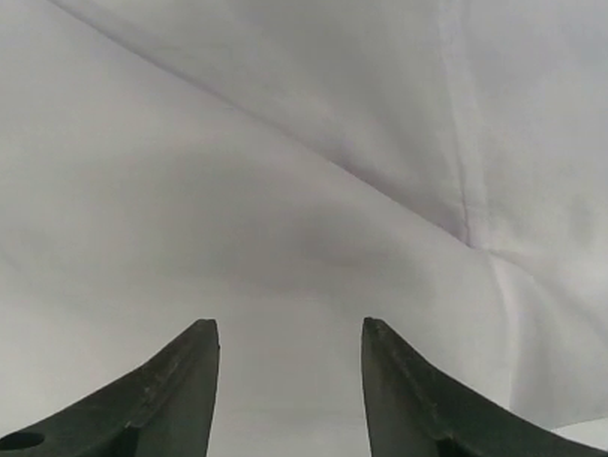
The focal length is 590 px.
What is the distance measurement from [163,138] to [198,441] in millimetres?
105

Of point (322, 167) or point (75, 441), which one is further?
point (322, 167)

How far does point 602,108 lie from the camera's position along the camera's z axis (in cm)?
18.3

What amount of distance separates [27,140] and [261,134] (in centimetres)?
7.6

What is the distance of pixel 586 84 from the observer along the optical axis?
18.1 centimetres

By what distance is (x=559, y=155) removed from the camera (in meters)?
0.189

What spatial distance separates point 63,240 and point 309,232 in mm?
85

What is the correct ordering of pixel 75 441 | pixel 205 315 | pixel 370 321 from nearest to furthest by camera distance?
pixel 75 441
pixel 370 321
pixel 205 315

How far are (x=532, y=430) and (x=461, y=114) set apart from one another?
0.124 m

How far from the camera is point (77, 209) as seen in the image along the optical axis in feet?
0.649

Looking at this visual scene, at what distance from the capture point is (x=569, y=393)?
0.218 metres

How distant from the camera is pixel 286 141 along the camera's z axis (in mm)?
189

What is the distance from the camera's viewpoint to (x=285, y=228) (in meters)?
0.198

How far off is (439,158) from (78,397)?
16.1 centimetres

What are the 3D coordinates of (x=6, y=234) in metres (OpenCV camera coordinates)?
(-0.103, 0.002, 0.201)

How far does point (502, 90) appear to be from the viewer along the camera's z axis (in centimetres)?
18.2

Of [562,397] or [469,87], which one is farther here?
[562,397]

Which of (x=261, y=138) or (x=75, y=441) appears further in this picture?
(x=261, y=138)

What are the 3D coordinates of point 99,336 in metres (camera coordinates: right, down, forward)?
(-0.075, 0.040, 0.213)

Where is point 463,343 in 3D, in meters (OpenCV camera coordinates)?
(0.058, 0.042, 0.214)

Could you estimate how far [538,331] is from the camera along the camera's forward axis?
0.697 ft

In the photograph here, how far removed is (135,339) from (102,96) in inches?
3.39

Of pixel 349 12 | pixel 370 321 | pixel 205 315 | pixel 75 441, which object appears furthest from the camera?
pixel 205 315
